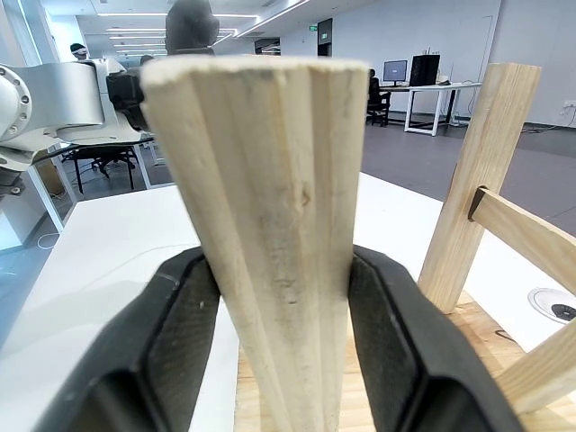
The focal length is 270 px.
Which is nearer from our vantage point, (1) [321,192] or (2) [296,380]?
(1) [321,192]

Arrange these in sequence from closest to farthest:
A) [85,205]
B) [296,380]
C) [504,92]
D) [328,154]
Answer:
[328,154] < [296,380] < [504,92] < [85,205]

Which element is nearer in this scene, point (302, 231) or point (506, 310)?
point (302, 231)

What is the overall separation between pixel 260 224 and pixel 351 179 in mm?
27

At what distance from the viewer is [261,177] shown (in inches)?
2.56

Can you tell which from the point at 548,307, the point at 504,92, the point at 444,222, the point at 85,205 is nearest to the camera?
the point at 504,92

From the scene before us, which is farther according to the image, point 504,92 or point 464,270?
point 464,270

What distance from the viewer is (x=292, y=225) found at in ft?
0.236

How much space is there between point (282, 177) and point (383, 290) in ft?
0.121

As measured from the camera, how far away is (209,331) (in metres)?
0.081

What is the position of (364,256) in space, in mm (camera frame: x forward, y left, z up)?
(81, -23, -8)

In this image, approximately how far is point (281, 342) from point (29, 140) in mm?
284

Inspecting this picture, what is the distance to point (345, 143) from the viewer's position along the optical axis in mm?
66

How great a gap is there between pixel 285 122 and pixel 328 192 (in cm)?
2.0

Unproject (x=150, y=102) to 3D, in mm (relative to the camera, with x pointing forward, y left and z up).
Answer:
(55, 27, 26)

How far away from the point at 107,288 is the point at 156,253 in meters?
0.087

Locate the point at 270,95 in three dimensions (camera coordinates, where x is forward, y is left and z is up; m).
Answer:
(0.057, 0.003, 0.028)

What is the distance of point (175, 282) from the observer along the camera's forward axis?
0.223 ft

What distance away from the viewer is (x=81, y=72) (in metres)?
0.208

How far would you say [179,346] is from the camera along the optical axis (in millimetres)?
64

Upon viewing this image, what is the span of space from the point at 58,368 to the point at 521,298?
0.483 meters

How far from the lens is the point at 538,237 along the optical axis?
169 millimetres

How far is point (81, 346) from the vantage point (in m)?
0.278
